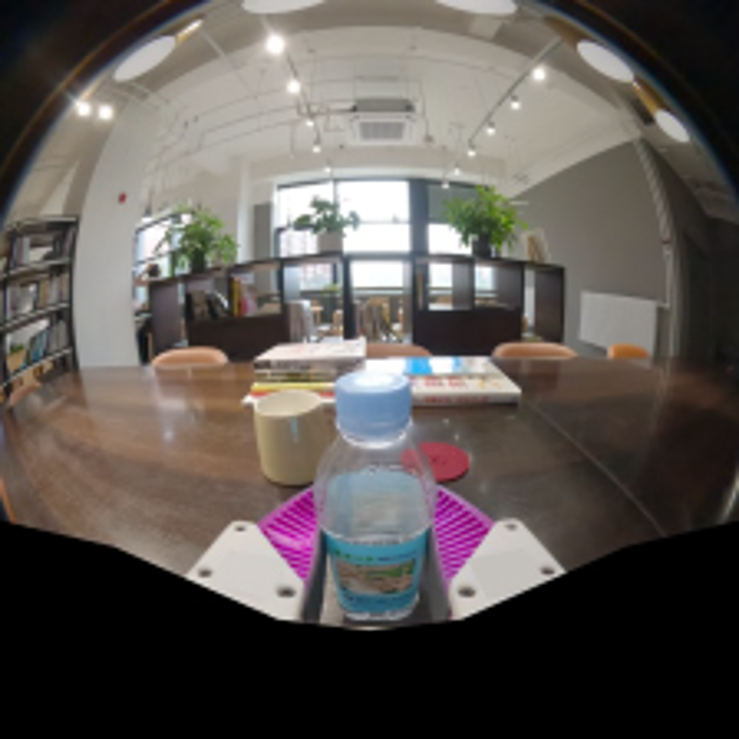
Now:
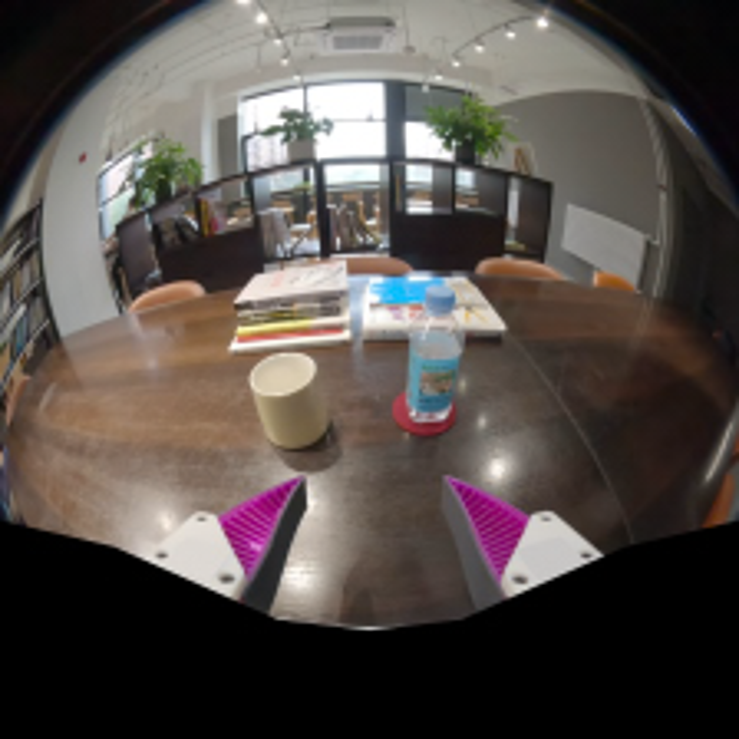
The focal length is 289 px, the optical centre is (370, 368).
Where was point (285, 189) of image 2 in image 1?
[314, 289]
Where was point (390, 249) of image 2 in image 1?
[412, 342]
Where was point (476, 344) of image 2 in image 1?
[492, 409]
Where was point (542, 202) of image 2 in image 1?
[556, 291]
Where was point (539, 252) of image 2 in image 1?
[556, 342]
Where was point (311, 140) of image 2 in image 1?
[339, 233]
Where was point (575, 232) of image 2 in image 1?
[591, 320]
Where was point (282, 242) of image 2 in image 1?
[308, 335]
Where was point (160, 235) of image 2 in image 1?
[191, 306]
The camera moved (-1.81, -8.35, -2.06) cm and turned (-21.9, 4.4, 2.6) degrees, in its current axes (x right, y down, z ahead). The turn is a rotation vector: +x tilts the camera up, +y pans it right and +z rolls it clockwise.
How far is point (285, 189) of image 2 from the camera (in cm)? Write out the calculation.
Same point in image 1: (314, 289)
Lens distortion: too large to triangulate
Estimated depth ≈ 447.0 cm
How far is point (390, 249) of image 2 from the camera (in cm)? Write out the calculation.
Same point in image 1: (412, 342)
Lens distortion: too large to triangulate
Estimated depth ≈ 157.9 cm
